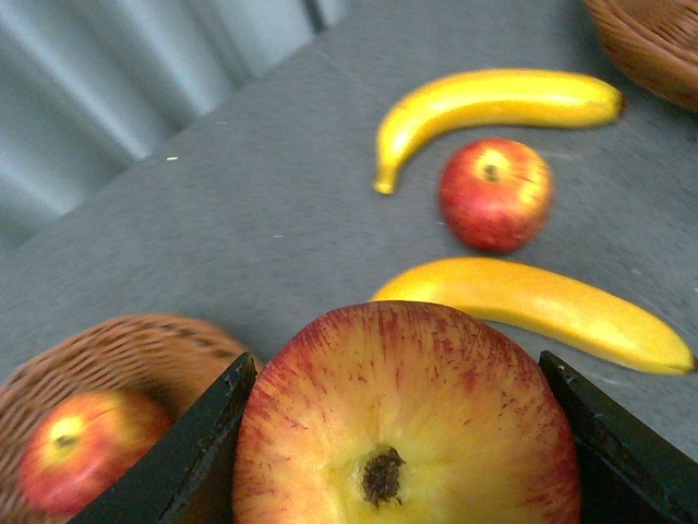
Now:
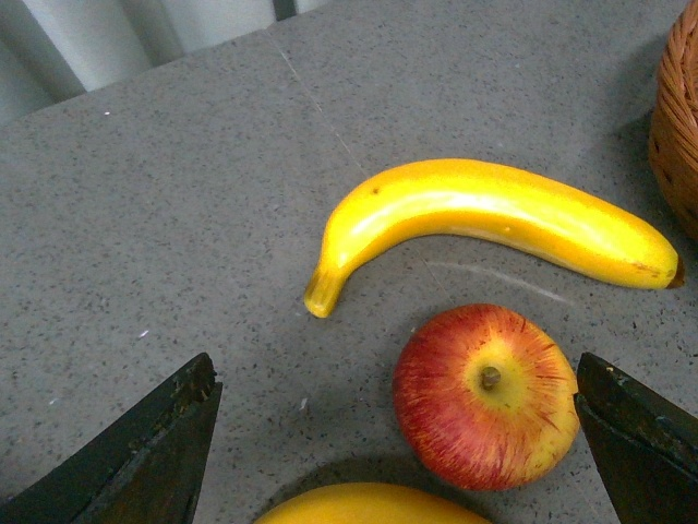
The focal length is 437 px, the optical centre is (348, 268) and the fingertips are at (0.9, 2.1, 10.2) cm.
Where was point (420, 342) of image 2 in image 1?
[446, 166]
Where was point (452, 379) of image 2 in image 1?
[466, 175]
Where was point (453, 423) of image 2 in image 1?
[471, 195]
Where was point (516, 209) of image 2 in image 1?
[499, 93]
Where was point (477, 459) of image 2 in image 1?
[489, 209]
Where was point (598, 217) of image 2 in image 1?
[555, 82]
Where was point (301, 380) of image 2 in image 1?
[382, 233]
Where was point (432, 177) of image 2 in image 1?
[440, 89]
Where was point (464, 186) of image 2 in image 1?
[462, 88]
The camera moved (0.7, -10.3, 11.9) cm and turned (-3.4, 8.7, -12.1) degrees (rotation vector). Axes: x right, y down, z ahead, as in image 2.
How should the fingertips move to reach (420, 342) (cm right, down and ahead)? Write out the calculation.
In image 1: (446, 166)
Lens distortion: small
Without the rotation = (446, 166) rotated by (3.4, -8.7, 12.1) degrees = (401, 157)
Disparity in y = 157 − 342 = -185 px
Pixels from centre = 157 − 268 = -111 px
Depth = (focal length × move down − pixels from centre × move ahead) / disparity = (437 × (-10.3) − (-111) × 11.9) / (-185) = (-4501.1 − (-1320.9)) / (-185) = -3180.2 / (-185) = 17.2 cm
Right of the camera = (x − centre x) × depth / focal length = (420 − 348) × 17.2 / 437 = 2.8 cm
Down from the camera = (y − centre y) × depth / focal length = (342 − 268) × 17.2 / 437 = 2.9 cm
From the fingertips = (right, down, depth) − fingertips = (2.8, 2.9, 17.2) − (0.9, 2.1, 10.2) = (1.9, 0.8, 7.0) cm
Between the fingers? no
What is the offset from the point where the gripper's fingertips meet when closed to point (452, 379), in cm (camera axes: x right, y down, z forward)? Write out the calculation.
In image 1: (466, 175)
Lens distortion: small
Without the rotation = (466, 175) rotated by (3.4, -8.7, 12.1) degrees = (418, 171)
Disparity in y = 171 − 379 = -208 px
Pixels from centre = 171 − 268 = -97 px
Depth = (focal length × move down − pixels from centre × move ahead) / disparity = (437 × (-10.3) − (-97) × 11.9) / (-208) = (-4501.1 − (-1154.3)) / (-208) = -3346.8 / (-208) = 16.1 cm
Right of the camera = (x − centre x) × depth / focal length = (452 − 348) × 16.1 / 437 = 3.8 cm
Down from the camera = (y − centre y) × depth / focal length = (379 − 268) × 16.1 / 437 = 4.1 cm
From the fingertips = (right, down, depth) − fingertips = (3.8, 4.1, 16.1) − (0.9, 2.1, 10.2) = (2.9, 2.0, 5.9) cm
Between the fingers? no
